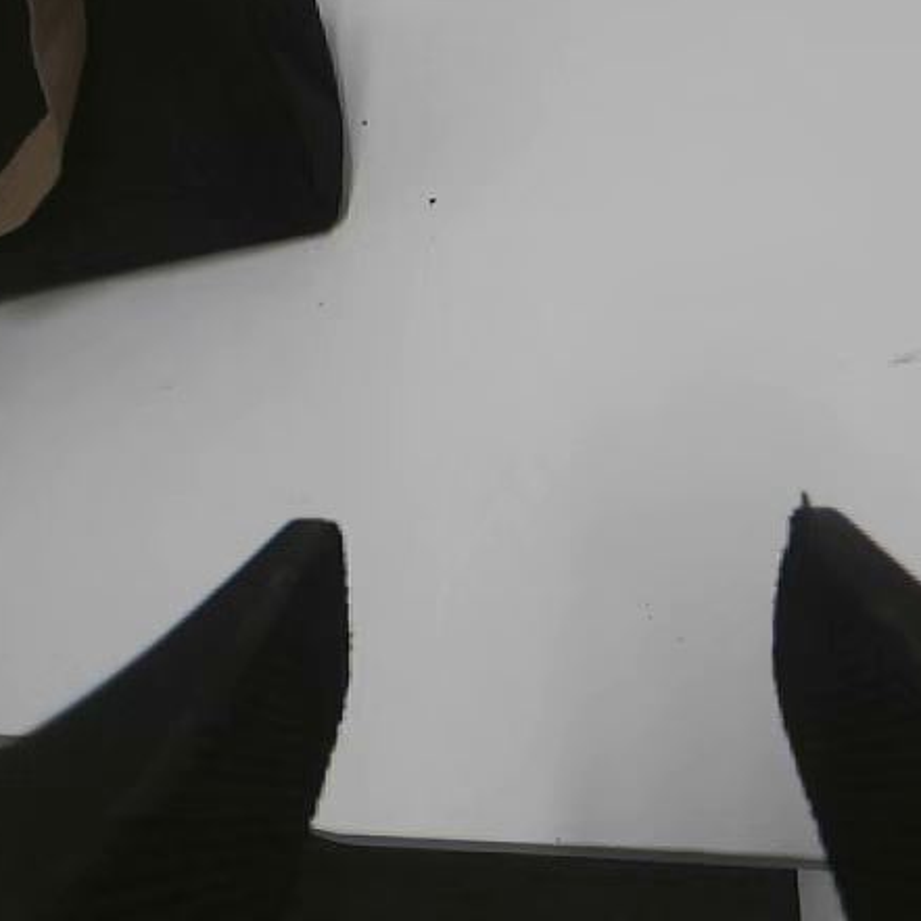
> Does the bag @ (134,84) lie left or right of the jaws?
left
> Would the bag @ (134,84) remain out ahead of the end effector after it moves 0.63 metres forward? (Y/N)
N
